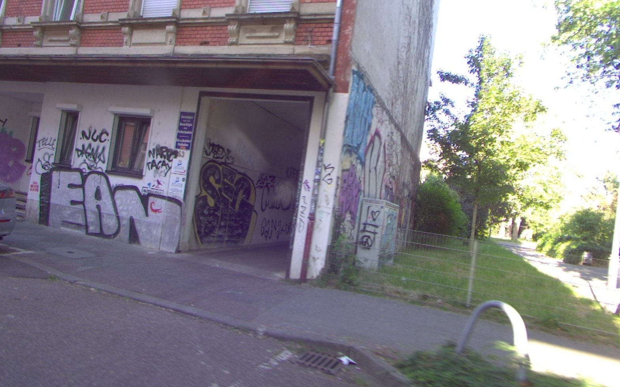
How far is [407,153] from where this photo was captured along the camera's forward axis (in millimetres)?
13765

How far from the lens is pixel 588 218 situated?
905 inches

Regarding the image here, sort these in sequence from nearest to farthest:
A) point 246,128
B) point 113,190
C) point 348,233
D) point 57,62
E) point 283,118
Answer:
point 348,233, point 57,62, point 113,190, point 246,128, point 283,118

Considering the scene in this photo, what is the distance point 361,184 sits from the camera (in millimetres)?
8579

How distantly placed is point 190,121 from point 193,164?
0.87 meters

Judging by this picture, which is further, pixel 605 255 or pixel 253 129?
pixel 605 255

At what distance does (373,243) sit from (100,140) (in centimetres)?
662

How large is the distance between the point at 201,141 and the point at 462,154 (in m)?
12.2

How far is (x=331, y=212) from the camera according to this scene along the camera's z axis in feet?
23.1

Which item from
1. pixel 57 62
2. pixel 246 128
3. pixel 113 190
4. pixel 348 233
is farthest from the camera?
pixel 246 128

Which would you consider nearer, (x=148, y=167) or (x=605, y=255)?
(x=148, y=167)

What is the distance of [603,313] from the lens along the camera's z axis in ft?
21.8

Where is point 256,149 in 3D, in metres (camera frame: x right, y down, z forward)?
(-1.44, -1.15, 10.65)

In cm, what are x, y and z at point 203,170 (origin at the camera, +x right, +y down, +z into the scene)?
(-235, -49, 873)

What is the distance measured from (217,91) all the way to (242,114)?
1.72m

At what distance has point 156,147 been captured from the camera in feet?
28.2

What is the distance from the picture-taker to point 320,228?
7099mm

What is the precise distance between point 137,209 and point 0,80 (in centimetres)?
595

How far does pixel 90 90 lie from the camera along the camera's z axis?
374 inches

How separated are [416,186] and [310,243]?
11.2m

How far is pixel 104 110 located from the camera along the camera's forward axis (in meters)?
9.30

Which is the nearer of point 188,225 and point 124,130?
point 188,225

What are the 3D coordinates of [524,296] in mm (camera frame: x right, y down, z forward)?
(4495, 2067, 7878)
